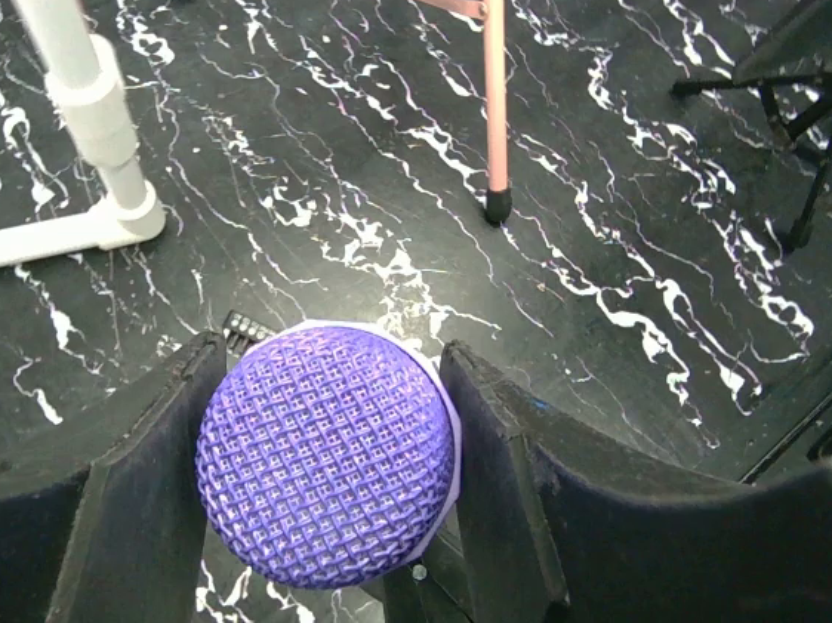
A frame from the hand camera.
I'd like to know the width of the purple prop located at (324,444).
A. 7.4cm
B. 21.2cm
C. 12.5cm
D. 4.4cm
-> D
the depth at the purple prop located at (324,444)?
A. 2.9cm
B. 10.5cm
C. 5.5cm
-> B
